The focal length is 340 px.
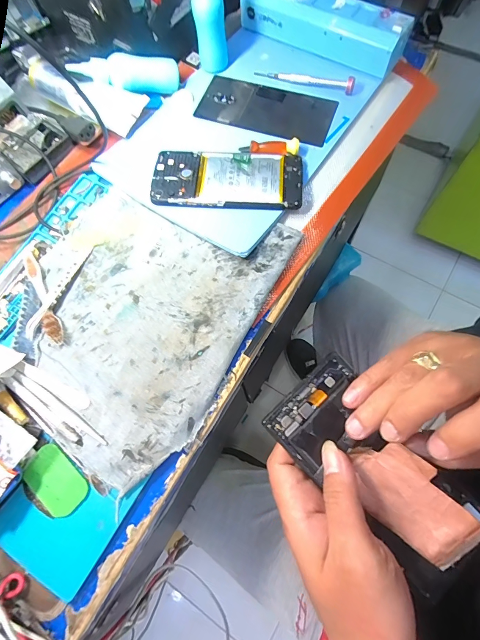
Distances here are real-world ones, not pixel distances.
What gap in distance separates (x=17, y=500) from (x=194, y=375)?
6.74 inches

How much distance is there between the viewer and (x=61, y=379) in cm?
30.7

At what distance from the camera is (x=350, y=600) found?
0.179 metres

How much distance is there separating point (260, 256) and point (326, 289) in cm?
28.5

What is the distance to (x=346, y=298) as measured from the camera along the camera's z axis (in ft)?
1.896

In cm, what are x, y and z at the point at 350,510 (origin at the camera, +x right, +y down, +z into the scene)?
(6.5, 11.3, 19.8)

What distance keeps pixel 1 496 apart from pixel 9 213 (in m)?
0.300

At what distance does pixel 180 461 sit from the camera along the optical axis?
28.8cm

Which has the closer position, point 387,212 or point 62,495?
point 62,495

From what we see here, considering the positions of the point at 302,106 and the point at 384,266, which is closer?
the point at 302,106

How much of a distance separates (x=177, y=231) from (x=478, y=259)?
1.200m

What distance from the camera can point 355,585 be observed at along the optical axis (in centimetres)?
17.9

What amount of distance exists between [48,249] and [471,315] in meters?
1.231

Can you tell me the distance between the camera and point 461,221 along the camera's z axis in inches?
42.13

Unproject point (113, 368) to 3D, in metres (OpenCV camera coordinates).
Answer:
(-0.117, 0.045, 0.311)

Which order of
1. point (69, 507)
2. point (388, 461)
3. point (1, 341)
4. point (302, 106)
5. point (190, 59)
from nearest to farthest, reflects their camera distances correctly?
1. point (388, 461)
2. point (69, 507)
3. point (1, 341)
4. point (302, 106)
5. point (190, 59)

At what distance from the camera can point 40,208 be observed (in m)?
0.375

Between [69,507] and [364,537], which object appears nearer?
[364,537]

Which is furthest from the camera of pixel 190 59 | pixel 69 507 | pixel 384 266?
pixel 384 266

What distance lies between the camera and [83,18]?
410 millimetres

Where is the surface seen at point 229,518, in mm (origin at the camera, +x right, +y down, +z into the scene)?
(-15, 281, 475)

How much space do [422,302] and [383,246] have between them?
0.244m

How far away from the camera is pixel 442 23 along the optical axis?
5.411 ft
